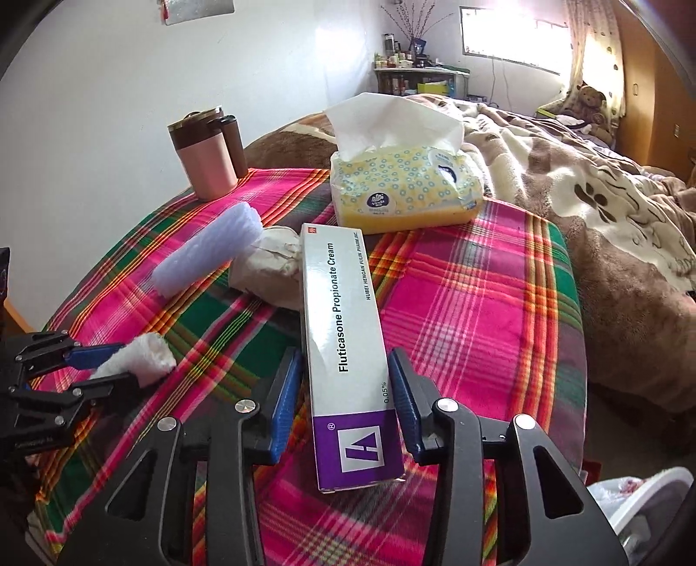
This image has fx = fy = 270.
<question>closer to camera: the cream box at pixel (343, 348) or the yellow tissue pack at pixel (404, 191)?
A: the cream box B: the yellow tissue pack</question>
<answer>A: the cream box</answer>
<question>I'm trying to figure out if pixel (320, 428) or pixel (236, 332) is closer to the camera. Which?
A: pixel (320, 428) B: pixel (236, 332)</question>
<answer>A: pixel (320, 428)</answer>
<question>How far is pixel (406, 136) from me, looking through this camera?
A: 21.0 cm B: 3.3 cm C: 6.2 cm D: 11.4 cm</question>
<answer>A: 21.0 cm</answer>
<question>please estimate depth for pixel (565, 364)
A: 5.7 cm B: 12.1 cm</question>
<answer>B: 12.1 cm</answer>
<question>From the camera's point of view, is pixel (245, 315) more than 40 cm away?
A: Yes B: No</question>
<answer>B: No</answer>
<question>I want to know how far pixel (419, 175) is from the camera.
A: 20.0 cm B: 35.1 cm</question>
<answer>A: 20.0 cm</answer>
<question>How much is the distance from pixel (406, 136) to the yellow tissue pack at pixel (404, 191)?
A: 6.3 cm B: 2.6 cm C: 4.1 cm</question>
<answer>A: 6.3 cm</answer>
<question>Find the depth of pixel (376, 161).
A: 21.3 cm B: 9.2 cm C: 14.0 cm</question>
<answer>A: 21.3 cm</answer>
